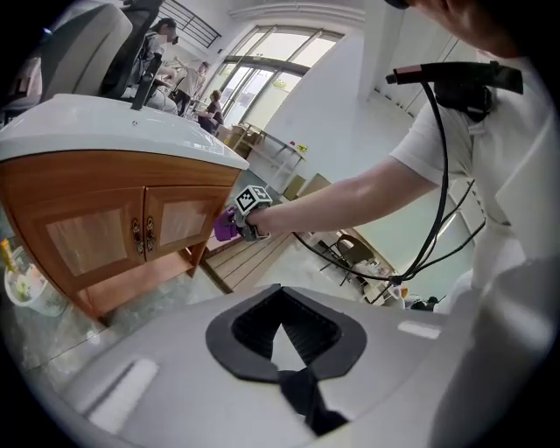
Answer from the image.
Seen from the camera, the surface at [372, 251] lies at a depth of 1.51m.
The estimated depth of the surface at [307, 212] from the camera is 0.31m.
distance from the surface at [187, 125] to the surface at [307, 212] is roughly 0.59m
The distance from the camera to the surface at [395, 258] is 2.02m.
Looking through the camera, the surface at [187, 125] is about 0.40m away.
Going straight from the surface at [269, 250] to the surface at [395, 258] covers 2.47m.
